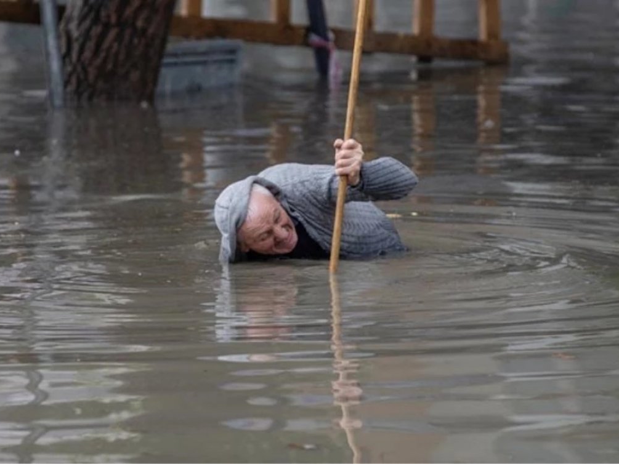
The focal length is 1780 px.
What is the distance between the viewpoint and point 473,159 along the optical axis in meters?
12.0

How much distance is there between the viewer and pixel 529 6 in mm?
29913

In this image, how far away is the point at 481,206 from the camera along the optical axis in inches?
388

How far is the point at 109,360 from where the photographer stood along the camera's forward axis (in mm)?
6092

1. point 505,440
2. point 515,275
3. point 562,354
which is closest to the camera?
point 505,440

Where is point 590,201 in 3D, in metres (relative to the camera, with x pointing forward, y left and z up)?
(10.00, -1.57, 0.17)

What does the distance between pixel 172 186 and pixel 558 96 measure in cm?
615

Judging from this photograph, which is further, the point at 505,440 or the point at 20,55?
the point at 20,55

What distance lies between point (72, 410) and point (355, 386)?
2.92 feet

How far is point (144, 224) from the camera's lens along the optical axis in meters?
9.45

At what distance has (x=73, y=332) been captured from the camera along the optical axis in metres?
6.60

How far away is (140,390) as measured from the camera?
222 inches

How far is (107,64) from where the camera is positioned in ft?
51.6

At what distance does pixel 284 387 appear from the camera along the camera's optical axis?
5.66m

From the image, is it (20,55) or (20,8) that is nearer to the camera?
(20,8)

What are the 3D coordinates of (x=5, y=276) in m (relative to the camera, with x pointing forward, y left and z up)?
(7.89, 1.35, -0.19)

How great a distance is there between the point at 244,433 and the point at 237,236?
2813mm

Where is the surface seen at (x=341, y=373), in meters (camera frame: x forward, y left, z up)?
(5.82, -0.10, -0.46)

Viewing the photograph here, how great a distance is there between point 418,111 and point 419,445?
1037 cm

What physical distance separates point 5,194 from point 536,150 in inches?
153

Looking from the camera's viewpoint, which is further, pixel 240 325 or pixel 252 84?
pixel 252 84

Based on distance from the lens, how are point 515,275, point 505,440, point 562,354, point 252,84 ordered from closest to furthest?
point 505,440
point 562,354
point 515,275
point 252,84

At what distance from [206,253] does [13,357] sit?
240 centimetres
